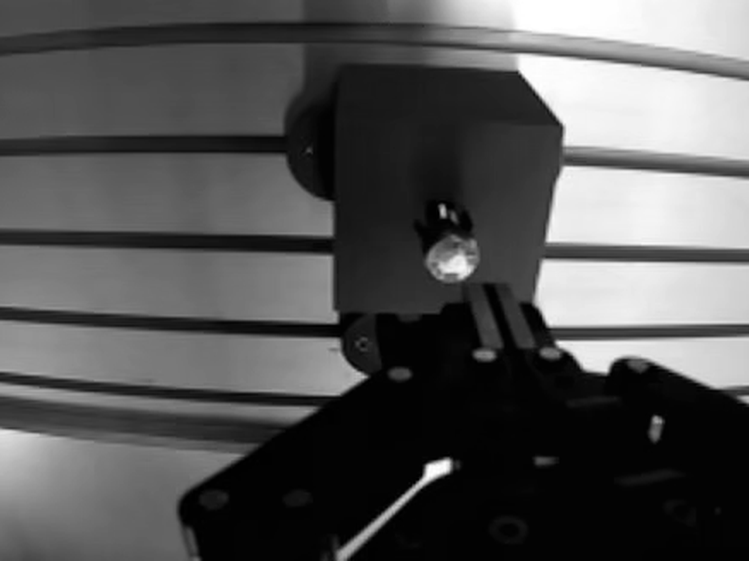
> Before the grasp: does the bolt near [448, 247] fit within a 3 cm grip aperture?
Yep
